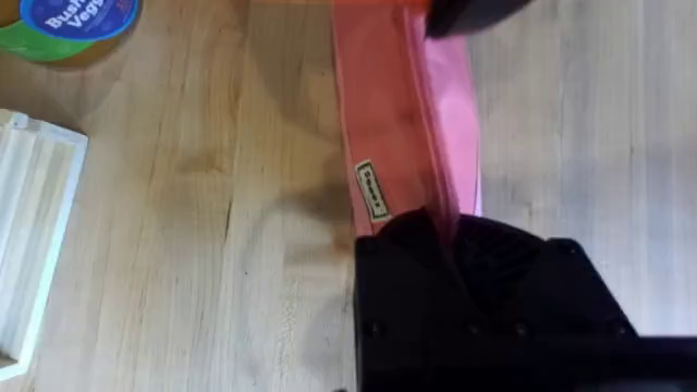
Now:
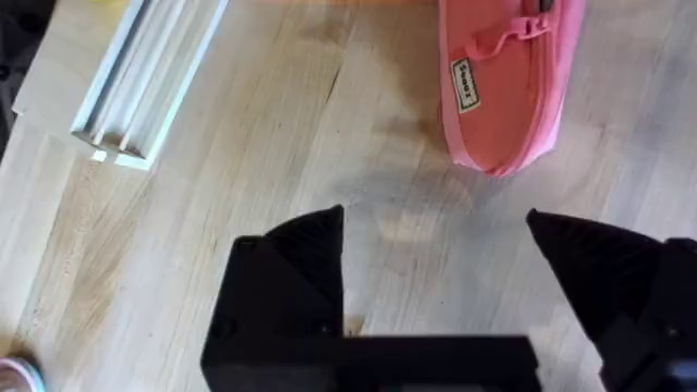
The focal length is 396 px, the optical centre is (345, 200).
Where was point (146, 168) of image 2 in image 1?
[22, 371]
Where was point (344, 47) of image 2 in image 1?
[231, 174]
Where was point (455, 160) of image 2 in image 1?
hidden
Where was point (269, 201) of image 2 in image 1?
[184, 375]
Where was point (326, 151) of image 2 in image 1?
[237, 299]
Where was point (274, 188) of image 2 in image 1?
[187, 358]
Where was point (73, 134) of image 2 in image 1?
out of view
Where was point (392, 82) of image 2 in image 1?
[294, 203]
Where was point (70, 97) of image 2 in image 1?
out of view
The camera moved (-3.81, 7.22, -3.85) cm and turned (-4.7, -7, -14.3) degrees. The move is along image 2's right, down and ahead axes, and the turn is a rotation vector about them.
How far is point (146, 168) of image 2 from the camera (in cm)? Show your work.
In image 1: (22, 371)
Lens distortion: small
With the camera's turn undone = (22, 371) rotated by (4.7, 7, 14.3) degrees = (77, 252)
Disparity in y = 252 - 168 = 84 px
Pixels from centre = 252 - 200 = 52 px
Depth = (focal length * move down - pixels from centre * move ahead) / disparity = (396 * 7.22 - 52 * (-3.85)) / 84 = (2859.12 - (-200.2)) / 84 = 3059.32 / 84 = 36.4 cm
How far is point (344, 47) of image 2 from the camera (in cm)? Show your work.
In image 1: (231, 174)
Lens distortion: small
With the camera's turn undone = (231, 174) rotated by (4.7, 7, 14.3) degrees = (294, 121)
Disparity in y = 121 - 47 = 74 px
Pixels from centre = 121 - 200 = -79 px
Depth = (focal length * move down - pixels from centre * move ahead) / disparity = (396 * 7.22 - (-79) * (-3.85)) / 74 = (2859.12 - 304.15) / 74 = 2554.97 / 74 = 34.5 cm
